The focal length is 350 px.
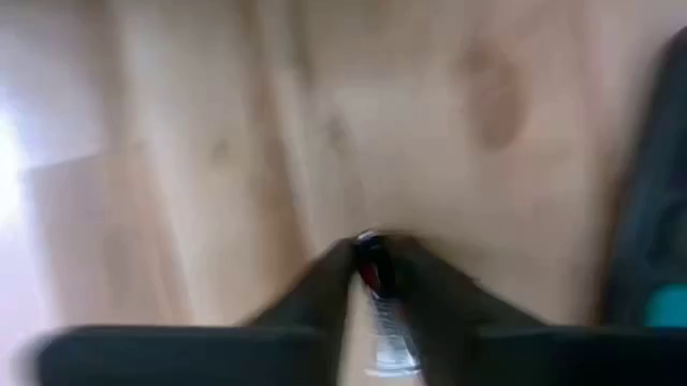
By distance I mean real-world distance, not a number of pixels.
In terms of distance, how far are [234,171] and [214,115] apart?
0.051 feet

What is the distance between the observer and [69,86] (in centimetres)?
9.0

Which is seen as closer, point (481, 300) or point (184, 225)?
point (481, 300)

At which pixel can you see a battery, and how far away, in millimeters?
[374,276], 90 millimeters

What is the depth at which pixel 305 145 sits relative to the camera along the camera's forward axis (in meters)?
0.086

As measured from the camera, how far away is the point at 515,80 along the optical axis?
80 millimetres

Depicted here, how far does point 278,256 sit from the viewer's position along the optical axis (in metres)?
0.092

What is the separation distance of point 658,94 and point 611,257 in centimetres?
4.0

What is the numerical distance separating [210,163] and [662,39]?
114 mm

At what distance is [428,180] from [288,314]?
0.151 ft

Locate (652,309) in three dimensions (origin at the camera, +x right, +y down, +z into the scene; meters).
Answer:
(0.077, 0.028, 0.086)

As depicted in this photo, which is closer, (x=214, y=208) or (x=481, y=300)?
(x=481, y=300)

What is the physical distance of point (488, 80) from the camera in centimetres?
8.1

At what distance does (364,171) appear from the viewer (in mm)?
86

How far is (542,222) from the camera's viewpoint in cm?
8.4

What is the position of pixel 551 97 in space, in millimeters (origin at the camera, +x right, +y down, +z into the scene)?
(48, -23, 81)

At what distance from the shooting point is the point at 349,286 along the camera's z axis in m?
0.090
